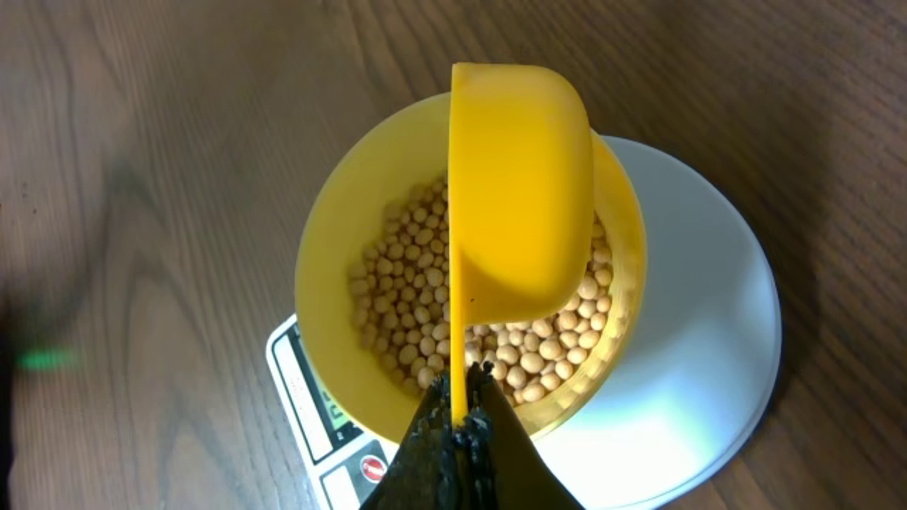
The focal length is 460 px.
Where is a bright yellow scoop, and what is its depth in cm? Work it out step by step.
Pixel: (520, 140)
Edges: (450, 243), (589, 241)
Span in pixels = sqrt((589 - 450)**2 + (243 - 241)**2) = 139 px
True span ~ 3.2 cm
Distance = focal length * true span / span in pixels = 460 * 3.2 / 139 = 10.6 cm
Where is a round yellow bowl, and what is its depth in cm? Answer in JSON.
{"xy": [394, 160], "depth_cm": 18.1}
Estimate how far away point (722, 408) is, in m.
0.147
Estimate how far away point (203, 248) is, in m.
0.309
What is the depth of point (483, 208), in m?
0.097
